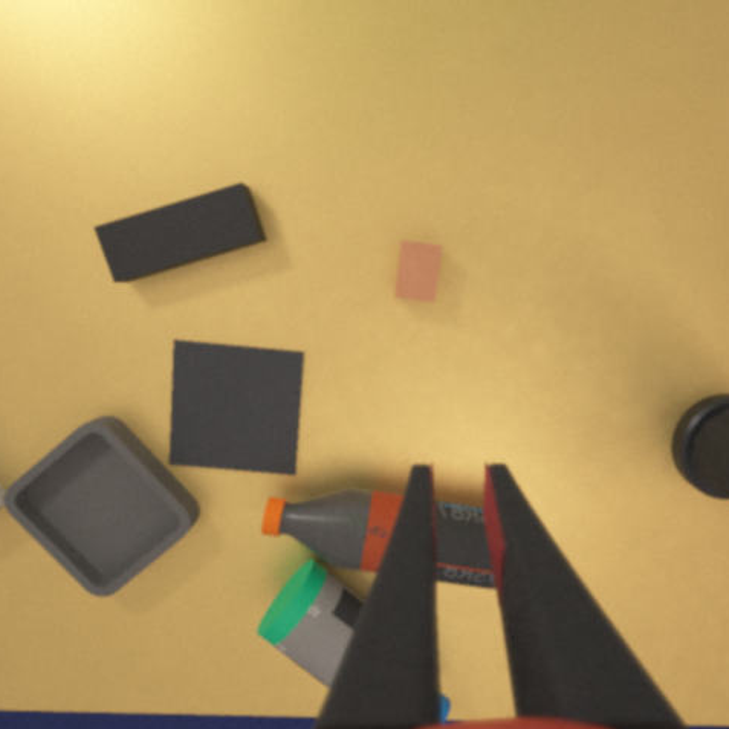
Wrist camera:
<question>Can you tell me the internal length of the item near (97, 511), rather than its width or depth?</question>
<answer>4.2 in.</answer>
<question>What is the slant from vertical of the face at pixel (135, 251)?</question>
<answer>90 deg.</answer>
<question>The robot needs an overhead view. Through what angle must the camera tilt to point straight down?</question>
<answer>9 deg.</answer>
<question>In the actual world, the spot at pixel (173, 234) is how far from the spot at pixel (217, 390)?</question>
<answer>5.1 in.</answer>
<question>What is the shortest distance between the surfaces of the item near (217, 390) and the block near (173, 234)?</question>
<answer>2.1 in.</answer>
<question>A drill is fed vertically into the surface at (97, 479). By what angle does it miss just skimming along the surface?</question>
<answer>90 deg.</answer>
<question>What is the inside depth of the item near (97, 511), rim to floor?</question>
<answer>0.6 in.</answer>
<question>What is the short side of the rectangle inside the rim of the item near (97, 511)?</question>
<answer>3.8 in.</answer>
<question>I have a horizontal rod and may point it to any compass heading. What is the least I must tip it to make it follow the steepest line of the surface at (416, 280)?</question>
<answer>0 deg.</answer>
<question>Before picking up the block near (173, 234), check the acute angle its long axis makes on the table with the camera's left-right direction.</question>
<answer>17 deg.</answer>
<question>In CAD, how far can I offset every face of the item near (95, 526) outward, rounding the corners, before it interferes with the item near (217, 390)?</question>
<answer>0.2 in.</answer>
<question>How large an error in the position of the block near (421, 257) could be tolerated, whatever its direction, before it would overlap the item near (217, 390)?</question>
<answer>3.5 in.</answer>
